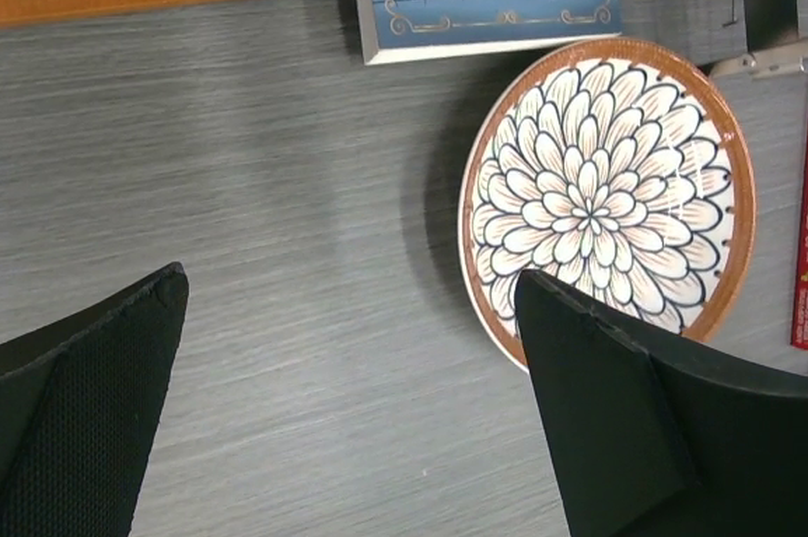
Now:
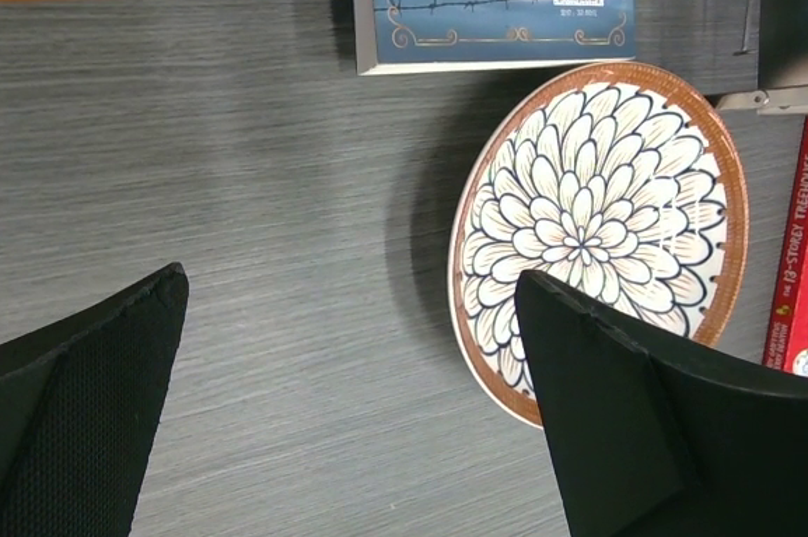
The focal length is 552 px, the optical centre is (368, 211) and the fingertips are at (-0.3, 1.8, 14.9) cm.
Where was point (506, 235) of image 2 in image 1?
[515, 208]
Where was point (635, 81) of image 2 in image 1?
[625, 56]
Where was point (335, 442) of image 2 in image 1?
[366, 409]
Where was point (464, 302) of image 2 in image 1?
[478, 270]
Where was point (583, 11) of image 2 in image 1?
out of view
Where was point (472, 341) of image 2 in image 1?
[488, 307]
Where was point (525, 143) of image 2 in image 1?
[526, 120]
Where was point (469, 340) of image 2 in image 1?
[485, 306]
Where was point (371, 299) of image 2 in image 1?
[392, 272]
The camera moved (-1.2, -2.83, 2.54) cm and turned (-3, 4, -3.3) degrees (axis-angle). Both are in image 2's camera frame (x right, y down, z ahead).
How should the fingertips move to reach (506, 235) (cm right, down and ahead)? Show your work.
Same point in image 1: (515, 208)
Lens distortion: small
With the camera's turn undone = (515, 208) rotated by (3, -4, 3.3) degrees = (475, 187)
Parallax in y = 187 - 235 = -48 px
Pixels from centre = 187 - 211 = -24 px
Depth = (focal length × move down - pixels from centre × move ahead) / parallax = (552 × (-2.83) - (-24) × 2.54) / (-48) = (-1562.16 - (-60.96)) / (-48) = -1501.2 / (-48) = 31.3 cm
Right of the camera = (x - centre x) × depth / focal length = (506 - 368) × 31.3 / 552 = 7.8 cm
Down from the camera = (y - centre y) × depth / focal length = (235 - 211) × 31.3 / 552 = 1.4 cm
Offset = (right, down, depth) - fingertips = (7.8, 1.4, 31.3) - (-0.3, 1.8, 14.9) = (8.1, -0.4, 16.4) cm
Between the fingers? no
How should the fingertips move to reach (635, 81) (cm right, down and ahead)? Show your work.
Same point in image 1: (625, 56)
Lens distortion: small
With the camera's turn undone = (625, 56) rotated by (3, -4, 3.3) degrees = (592, 43)
Parallax in x = 592 - 635 = -43 px
Pixels from centre = 592 - 368 = 224 px
Depth = (focal length × move right - pixels from centre × move ahead) / parallax = (552 × (-1.2) - 224 × 2.54) / (-43) = (-662.4 - 568.96) / (-43) = -1231.36 / (-43) = 28.6 cm
Right of the camera ≈ 14.0 cm
Down from the camera ≈ -6.8 cm
Offset = (right, down, depth) - fingertips = (14.0, -6.8, 28.6) - (-0.3, 1.8, 14.9) = (14.3, -8.6, 13.7) cm
Between the fingers? no
